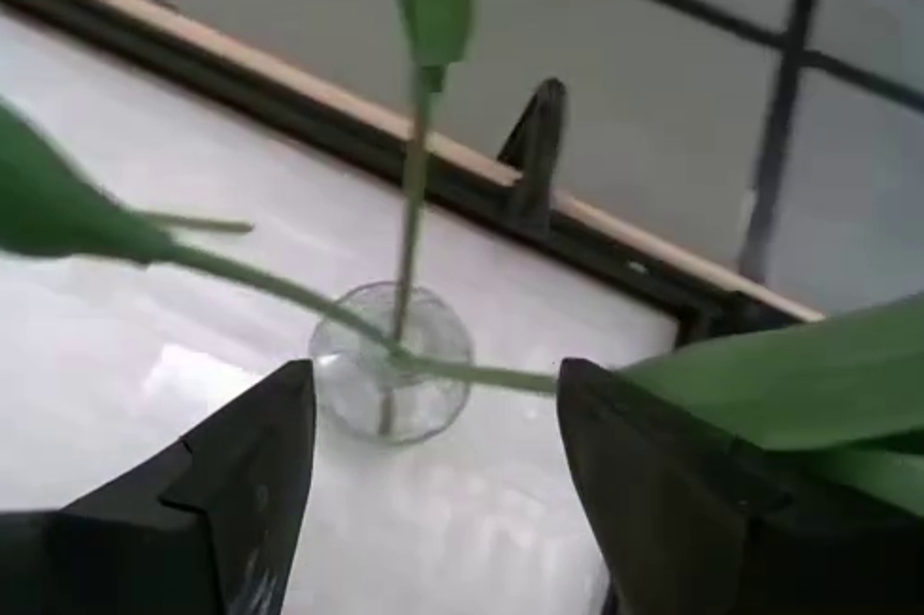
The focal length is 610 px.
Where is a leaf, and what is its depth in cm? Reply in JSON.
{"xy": [438, 44], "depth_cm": 12.1}
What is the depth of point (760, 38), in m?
1.638
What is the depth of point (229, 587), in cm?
6.4
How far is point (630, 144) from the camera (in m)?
1.451
